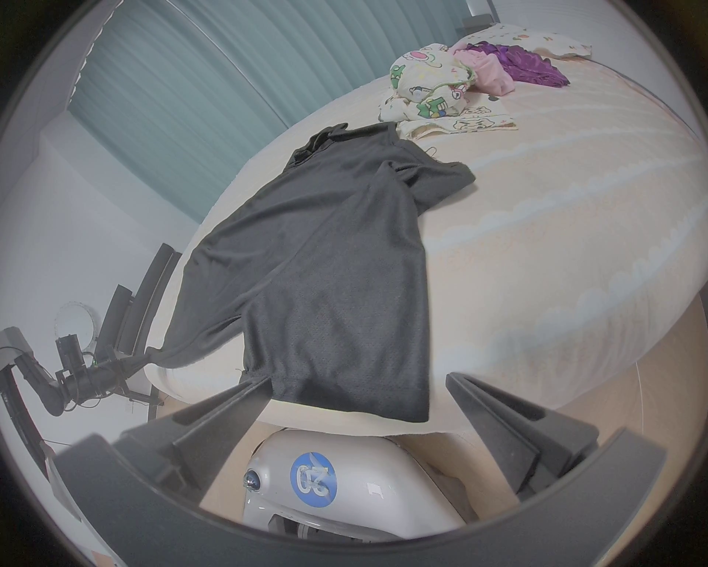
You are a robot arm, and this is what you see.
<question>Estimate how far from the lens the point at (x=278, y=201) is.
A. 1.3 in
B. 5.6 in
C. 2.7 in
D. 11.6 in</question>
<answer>D</answer>
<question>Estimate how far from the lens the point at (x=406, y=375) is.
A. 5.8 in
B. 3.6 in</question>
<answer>B</answer>
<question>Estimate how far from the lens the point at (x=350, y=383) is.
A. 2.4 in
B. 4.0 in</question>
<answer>B</answer>
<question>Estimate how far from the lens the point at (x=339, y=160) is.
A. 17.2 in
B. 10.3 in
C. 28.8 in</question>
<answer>B</answer>
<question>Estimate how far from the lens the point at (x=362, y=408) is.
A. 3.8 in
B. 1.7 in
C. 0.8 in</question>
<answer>A</answer>
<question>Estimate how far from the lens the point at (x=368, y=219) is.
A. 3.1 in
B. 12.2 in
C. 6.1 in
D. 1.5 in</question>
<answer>C</answer>
